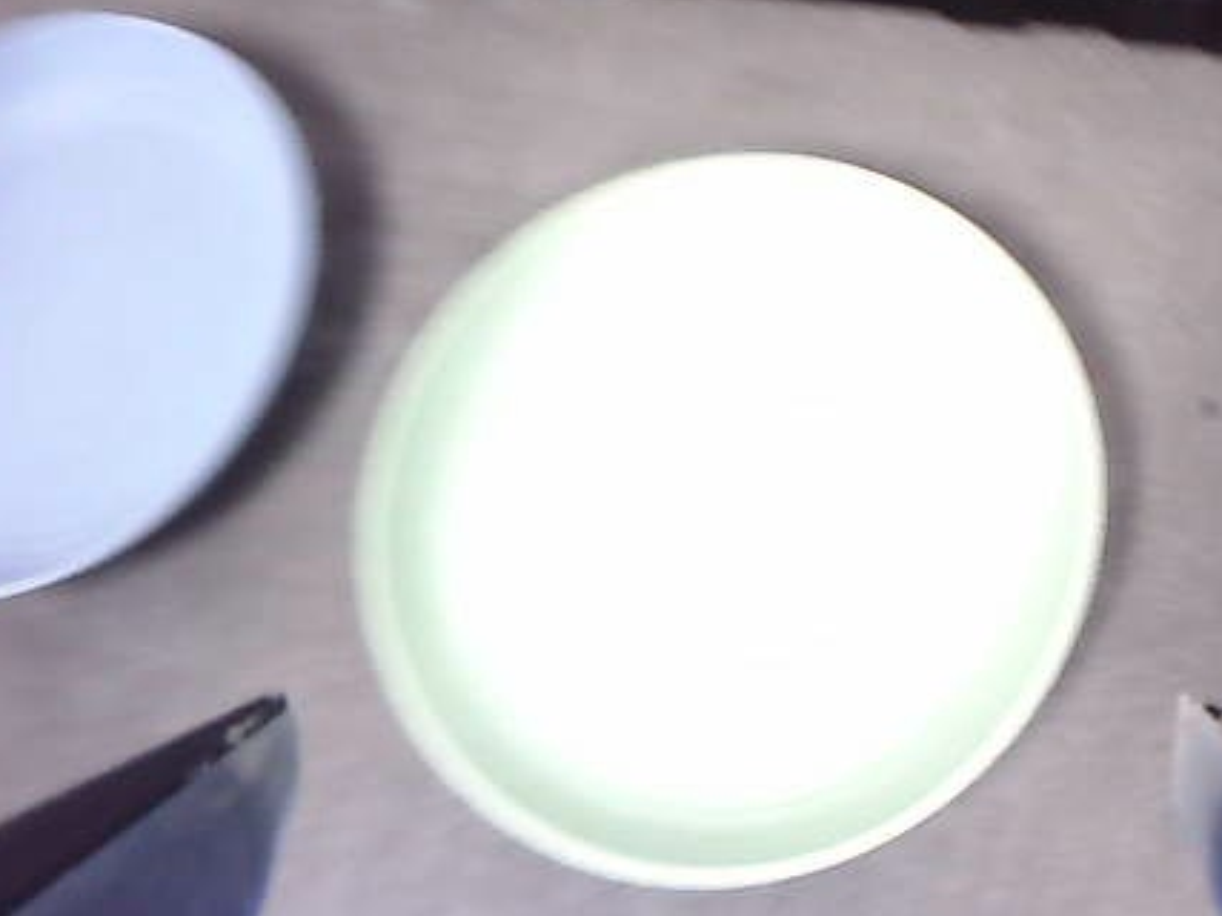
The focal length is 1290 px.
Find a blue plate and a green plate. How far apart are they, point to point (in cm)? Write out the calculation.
Blue plate: at (44, 304), depth ≈ 42.8 cm
Green plate: at (731, 519), depth ≈ 36.4 cm
Offset across the image ≈ 23.8 cm
Depth offset = 42.8 − 36.4 = 6.4 cm
Total distance = √(offset across the image² + depth offset²) = √(23.8² + 6.4²) = 24.6 cm
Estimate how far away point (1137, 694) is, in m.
0.330
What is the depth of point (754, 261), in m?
0.385
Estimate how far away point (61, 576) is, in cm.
37.5
